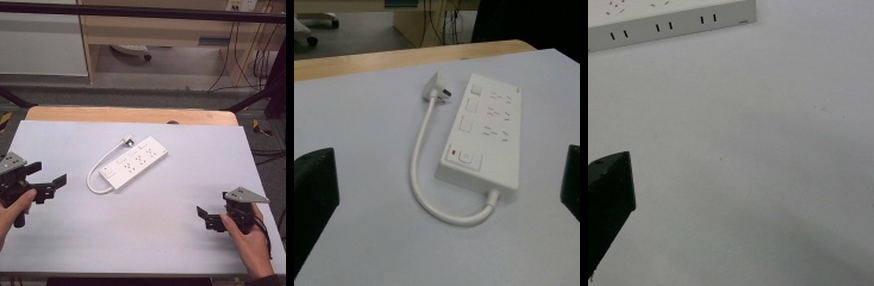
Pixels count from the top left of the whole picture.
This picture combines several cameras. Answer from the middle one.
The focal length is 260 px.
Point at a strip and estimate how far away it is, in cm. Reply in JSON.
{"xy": [486, 135], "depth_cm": 31.4}
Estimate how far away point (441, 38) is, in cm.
182.0
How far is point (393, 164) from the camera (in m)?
0.29
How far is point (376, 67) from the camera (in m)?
0.47
